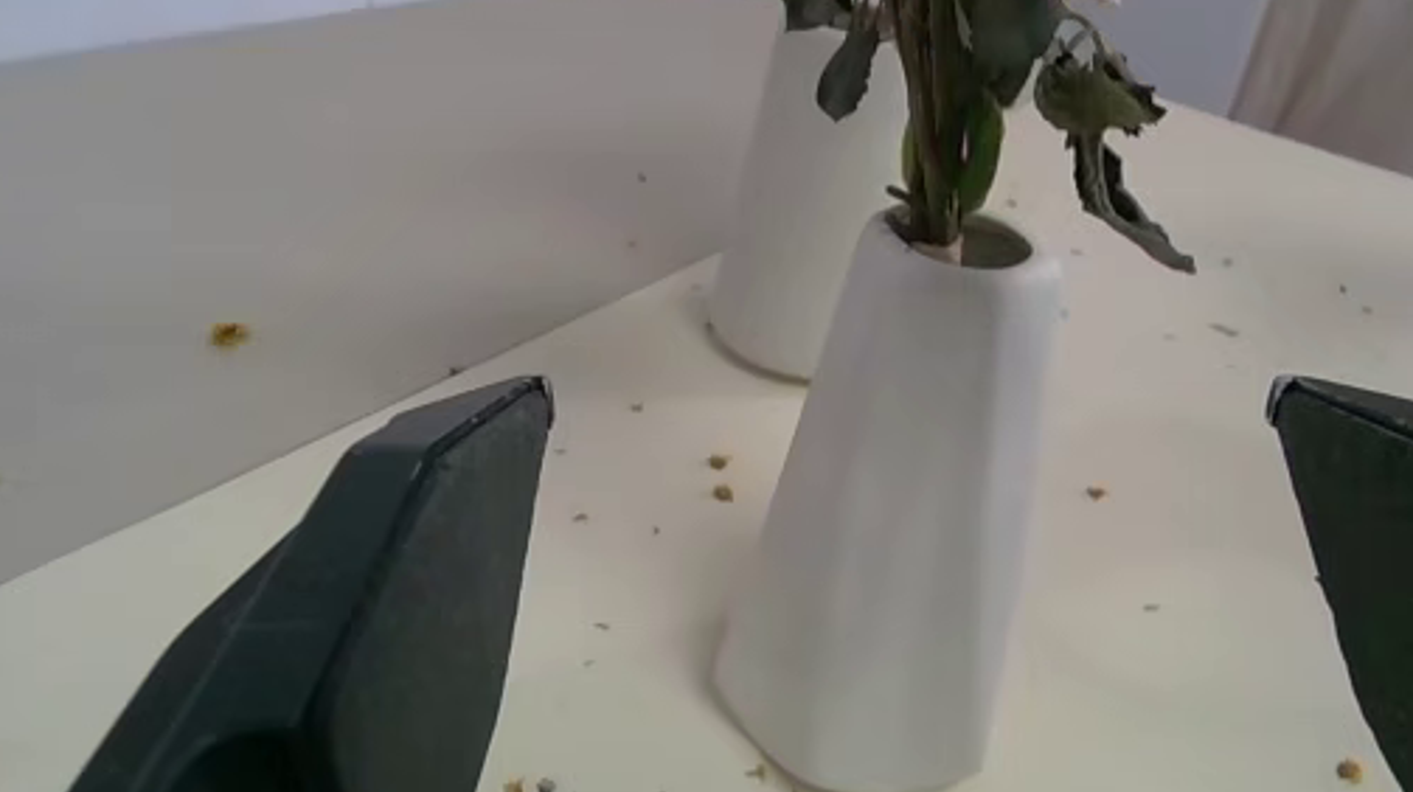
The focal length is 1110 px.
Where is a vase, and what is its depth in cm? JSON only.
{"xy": [872, 610], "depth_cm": 25.8}
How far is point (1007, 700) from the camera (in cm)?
31.0
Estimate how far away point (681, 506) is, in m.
0.366
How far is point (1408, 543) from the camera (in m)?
0.082
